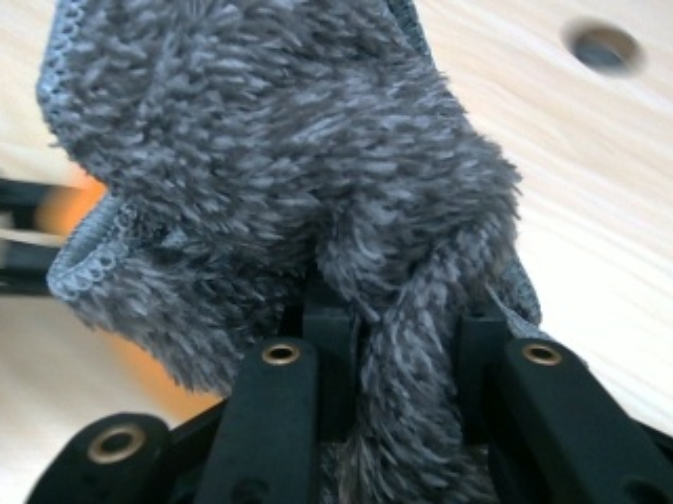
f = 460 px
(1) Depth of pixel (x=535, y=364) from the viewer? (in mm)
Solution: 69
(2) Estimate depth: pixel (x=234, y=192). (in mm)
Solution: 78
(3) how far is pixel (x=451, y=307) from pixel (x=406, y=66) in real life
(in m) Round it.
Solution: 0.05
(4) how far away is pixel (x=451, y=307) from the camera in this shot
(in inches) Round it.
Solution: 3
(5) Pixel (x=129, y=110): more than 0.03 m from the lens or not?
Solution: Yes.
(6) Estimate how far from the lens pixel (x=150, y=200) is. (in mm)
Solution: 82
